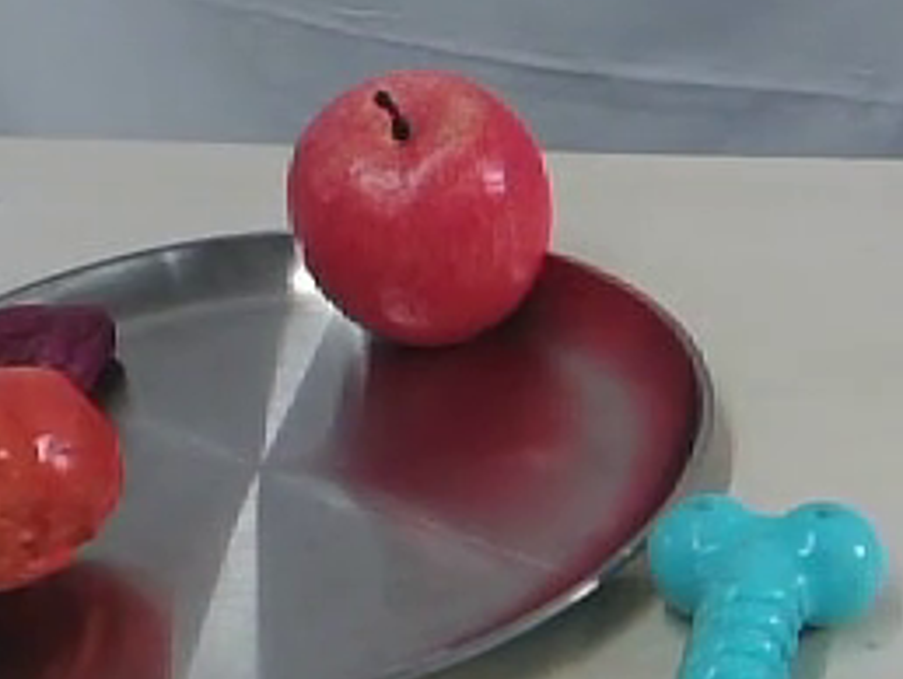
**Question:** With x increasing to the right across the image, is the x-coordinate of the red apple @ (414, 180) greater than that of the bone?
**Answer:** no

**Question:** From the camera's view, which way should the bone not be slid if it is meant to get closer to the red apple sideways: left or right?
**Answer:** right

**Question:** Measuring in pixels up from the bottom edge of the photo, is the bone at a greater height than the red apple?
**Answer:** no

